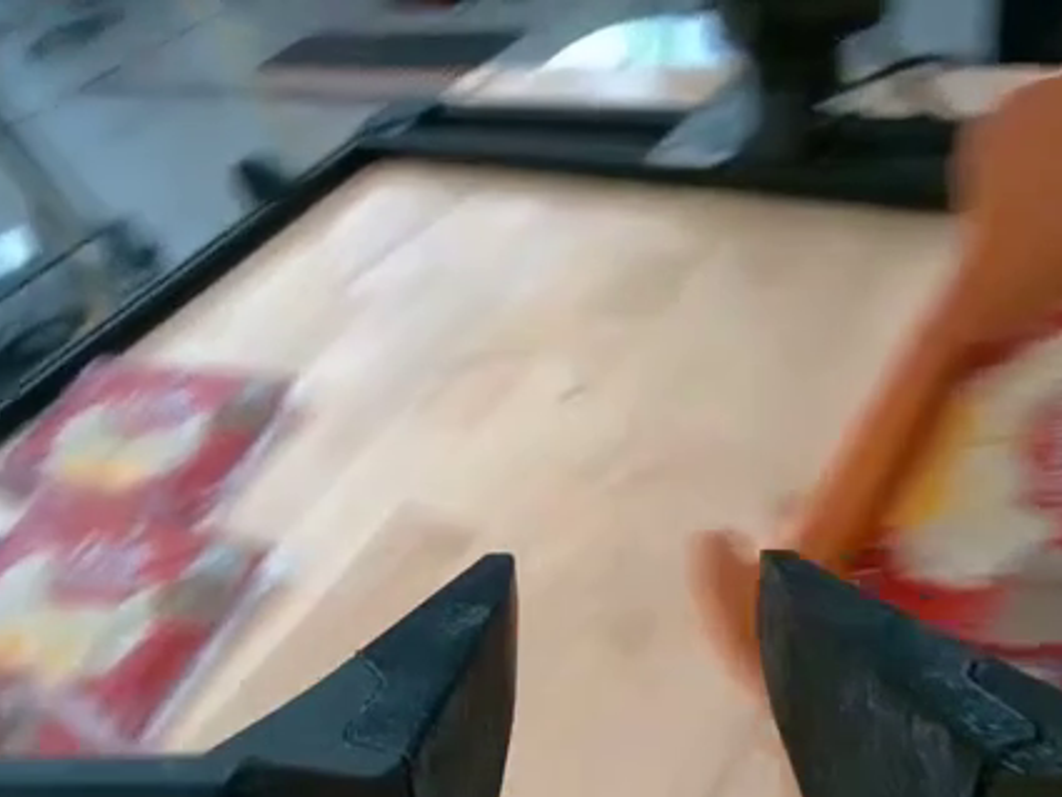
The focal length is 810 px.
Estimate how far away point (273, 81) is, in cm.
372.8
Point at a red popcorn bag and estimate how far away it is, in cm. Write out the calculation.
Position in the image: (91, 610)
Edges: (49, 696), (134, 523)
Apparent size = √((134 - 49)² + (696 - 523)²) = 193 px
Physical size ≈ 8.8 cm
Depth = focal length · physical size / apparent size = 810 · 8.8 / 193 = 36.9 cm
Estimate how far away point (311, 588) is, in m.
0.359
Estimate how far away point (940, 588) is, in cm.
23.2
